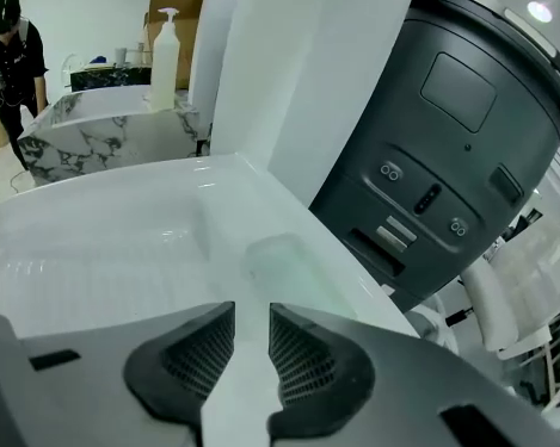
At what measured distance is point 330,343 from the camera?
65 mm

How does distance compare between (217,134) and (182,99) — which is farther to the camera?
(182,99)

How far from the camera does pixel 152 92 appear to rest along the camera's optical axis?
354mm

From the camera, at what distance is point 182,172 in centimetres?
23.3

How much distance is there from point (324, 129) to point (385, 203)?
0.271 m

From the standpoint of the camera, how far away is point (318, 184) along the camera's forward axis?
1.555 feet

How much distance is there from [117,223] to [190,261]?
0.346ft

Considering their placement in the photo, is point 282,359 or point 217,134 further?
point 217,134

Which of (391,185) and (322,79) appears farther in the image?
(391,185)

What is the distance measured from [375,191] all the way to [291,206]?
325 millimetres

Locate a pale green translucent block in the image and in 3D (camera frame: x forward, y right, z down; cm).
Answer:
(294,266), at (19.9, 1.6, 4.8)

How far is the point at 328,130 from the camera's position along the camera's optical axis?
326 millimetres

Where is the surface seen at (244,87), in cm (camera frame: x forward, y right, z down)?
(26.1, -5.6, -23.6)

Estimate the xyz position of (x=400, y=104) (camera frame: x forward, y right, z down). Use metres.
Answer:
(0.334, 0.286, -0.269)

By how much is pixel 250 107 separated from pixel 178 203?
0.654ft

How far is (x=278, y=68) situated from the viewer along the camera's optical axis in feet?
0.672

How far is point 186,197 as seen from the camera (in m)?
0.220

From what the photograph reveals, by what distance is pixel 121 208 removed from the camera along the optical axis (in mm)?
168
